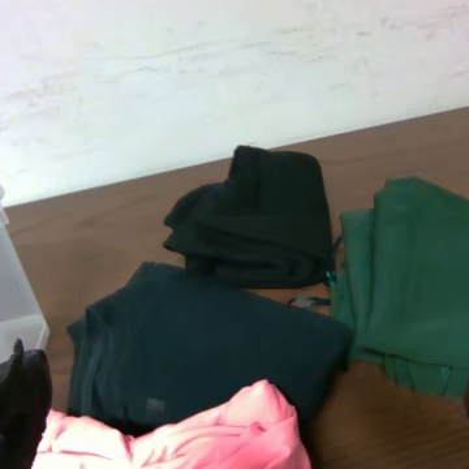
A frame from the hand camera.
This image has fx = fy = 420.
<question>depth check: moving the black garment seen at (250, 236) to the pink garment seen at (239, 435), does it go closer to the camera or farther from it? Format: JSON</question>
<answer>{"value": "closer"}</answer>
<question>In the image, should the pink garment seen at (239, 435) move up or down to reach the dark green garment seen at (440, 298)? Format: JSON</question>
<answer>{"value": "up"}</answer>
<question>which way should the gripper go, right or left, to give the dark green garment seen at (440, 298) more room? Format: JSON</question>
<answer>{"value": "left"}</answer>
<question>Would a person carrying the dark green garment seen at (440, 298) over to the black garment seen at (250, 236) have to move it toward the right or the left side of the photo? Format: JSON</question>
<answer>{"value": "left"}</answer>
<question>quick one: does the pink garment seen at (239, 435) move right or left to get to the dark green garment seen at (440, 298)? Format: JSON</question>
<answer>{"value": "right"}</answer>
<question>To get to the pink garment seen at (239, 435), does the black garment seen at (250, 236) need to travel up or down in the frame? Format: JSON</question>
<answer>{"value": "down"}</answer>
